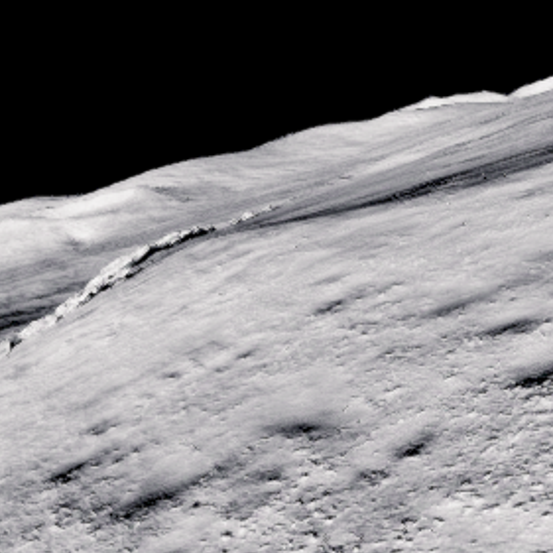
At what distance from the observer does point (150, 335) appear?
12280mm

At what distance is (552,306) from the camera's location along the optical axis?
21.8 feet

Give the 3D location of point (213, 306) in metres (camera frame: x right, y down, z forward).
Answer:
(-1.20, 0.59, 12.06)

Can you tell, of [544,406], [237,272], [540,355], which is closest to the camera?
[544,406]

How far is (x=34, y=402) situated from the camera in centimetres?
1180

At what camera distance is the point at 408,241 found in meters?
10.6

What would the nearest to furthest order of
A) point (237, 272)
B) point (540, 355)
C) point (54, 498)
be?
point (540, 355), point (54, 498), point (237, 272)

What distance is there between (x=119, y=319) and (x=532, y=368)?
1065cm

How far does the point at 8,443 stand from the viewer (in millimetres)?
10176

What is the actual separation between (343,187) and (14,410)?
1939cm

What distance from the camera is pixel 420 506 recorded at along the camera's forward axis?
15.1ft

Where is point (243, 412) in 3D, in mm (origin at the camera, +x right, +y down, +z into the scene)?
(-390, 1610, 7372)

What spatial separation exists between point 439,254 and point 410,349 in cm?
282

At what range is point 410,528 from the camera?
443cm

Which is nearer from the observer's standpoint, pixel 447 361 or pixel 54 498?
pixel 447 361

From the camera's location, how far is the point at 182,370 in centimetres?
956

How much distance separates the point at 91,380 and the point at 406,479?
7.69 m

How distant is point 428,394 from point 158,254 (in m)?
17.8

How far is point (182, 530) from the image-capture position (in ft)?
18.3

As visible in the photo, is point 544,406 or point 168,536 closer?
point 544,406

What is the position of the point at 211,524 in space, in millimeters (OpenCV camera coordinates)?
(-567, 2184, 5483)

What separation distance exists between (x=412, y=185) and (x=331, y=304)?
8.87 m
